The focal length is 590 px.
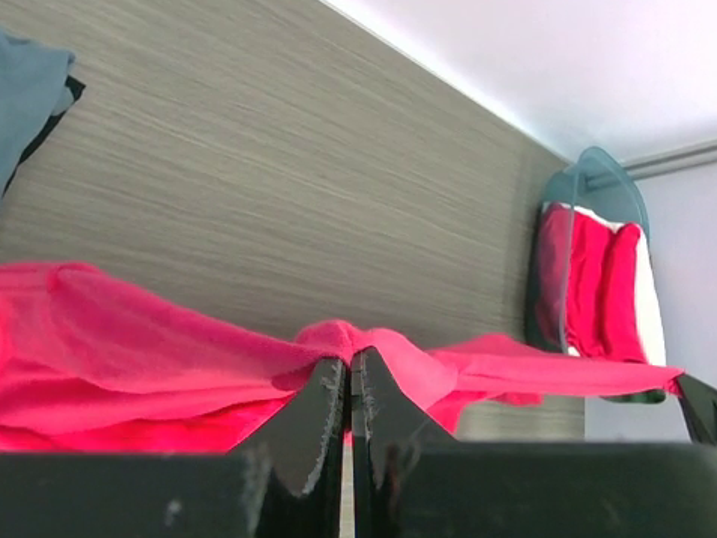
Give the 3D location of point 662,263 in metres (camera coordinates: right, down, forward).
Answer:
(0.490, -0.009, 0.941)

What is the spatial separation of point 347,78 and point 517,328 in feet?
1.346

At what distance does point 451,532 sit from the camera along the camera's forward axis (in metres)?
0.033

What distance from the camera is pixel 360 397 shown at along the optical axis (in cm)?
10.1

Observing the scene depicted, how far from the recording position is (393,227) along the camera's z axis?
0.676 meters

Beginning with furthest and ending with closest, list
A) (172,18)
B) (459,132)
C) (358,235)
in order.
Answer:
1. (459,132)
2. (358,235)
3. (172,18)

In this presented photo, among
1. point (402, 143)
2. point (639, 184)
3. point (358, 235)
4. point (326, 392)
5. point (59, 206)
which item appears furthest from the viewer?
point (639, 184)

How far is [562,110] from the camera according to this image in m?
0.842

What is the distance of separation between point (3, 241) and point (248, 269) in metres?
0.198

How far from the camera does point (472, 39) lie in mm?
703

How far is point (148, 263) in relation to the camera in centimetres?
48.0

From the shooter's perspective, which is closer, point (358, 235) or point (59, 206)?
point (59, 206)

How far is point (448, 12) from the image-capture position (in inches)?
26.07

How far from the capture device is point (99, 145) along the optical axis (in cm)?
46.4

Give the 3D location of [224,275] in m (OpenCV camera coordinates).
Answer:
(-0.119, 0.006, 0.526)

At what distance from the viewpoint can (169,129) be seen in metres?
0.505

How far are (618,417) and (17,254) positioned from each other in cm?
86.6

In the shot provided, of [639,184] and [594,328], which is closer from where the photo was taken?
[594,328]

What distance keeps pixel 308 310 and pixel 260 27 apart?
283mm

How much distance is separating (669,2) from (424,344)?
455 millimetres

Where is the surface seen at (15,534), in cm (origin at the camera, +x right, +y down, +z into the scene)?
(-1.8, 1.4, 3.1)

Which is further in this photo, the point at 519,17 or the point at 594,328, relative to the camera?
the point at 594,328

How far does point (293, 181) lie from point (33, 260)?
0.250 metres
